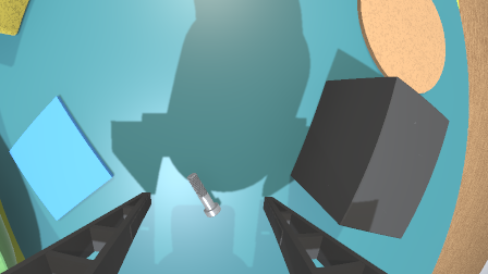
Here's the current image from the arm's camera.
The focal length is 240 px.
How far do I shift left or right to line up with the coaster at pixel (401, 27)? (Unit: cm) Roughly is fine. Spell it out. Thirteen centimetres to the right
How far do I shift left or right to line up with the block at pixel (370, 152)? (Unit: cm) Roughly is fine. Spell it out. Six centimetres to the right
How far do I shift left or right to line up with the spot at pixel (284, 50)? (Unit: cm) Roughly is fine. Spell it out. Four centimetres to the right
How far do I shift left or right to line up with the tile at pixel (59, 160)? (Unit: cm) Roughly is fine. Spell it out. Nine centimetres to the left
